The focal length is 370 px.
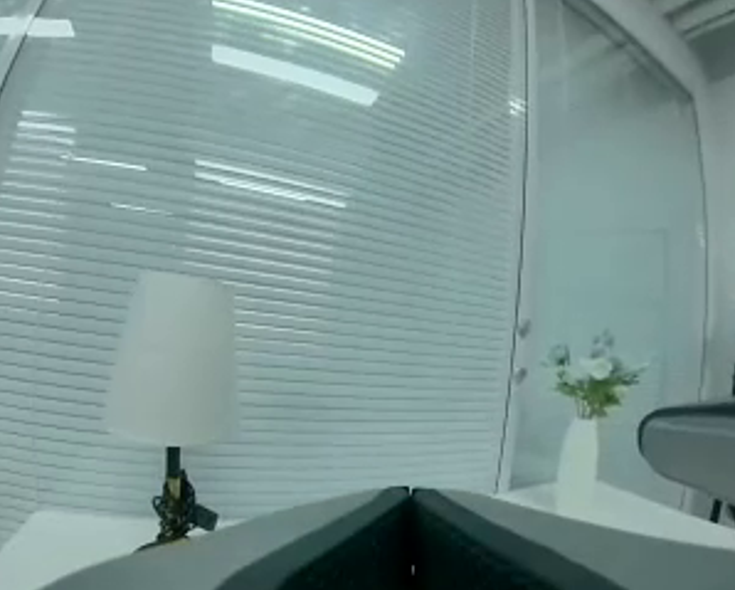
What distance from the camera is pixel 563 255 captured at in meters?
0.87

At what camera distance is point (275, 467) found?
1.998 feet

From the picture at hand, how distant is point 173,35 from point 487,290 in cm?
80.1

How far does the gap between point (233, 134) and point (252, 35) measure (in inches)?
8.53

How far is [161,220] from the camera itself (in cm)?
57.0

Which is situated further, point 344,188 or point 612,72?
point 612,72

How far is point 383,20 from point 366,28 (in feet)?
0.18

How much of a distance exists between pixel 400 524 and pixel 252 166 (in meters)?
0.64

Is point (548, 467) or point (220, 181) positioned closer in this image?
point (220, 181)

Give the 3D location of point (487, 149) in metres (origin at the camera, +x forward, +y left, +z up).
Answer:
(0.805, -0.272, 0.342)

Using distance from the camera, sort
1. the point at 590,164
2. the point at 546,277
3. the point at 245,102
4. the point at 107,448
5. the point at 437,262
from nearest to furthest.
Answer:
the point at 107,448
the point at 245,102
the point at 437,262
the point at 546,277
the point at 590,164

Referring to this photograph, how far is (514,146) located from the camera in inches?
32.86

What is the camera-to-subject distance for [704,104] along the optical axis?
1251mm

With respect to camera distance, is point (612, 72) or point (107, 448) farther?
point (612, 72)

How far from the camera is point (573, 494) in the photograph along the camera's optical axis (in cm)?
59.4

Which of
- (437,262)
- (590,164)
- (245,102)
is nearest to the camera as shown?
(245,102)

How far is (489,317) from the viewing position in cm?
77.8

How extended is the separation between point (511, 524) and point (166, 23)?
2.789 ft

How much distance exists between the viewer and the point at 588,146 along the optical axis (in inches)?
37.02

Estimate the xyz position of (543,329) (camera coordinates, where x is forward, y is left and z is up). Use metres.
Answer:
(0.823, -0.419, -0.082)

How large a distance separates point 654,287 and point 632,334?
21.2 cm

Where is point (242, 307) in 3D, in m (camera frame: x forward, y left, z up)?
(0.610, 0.207, -0.020)

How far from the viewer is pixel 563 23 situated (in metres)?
0.96
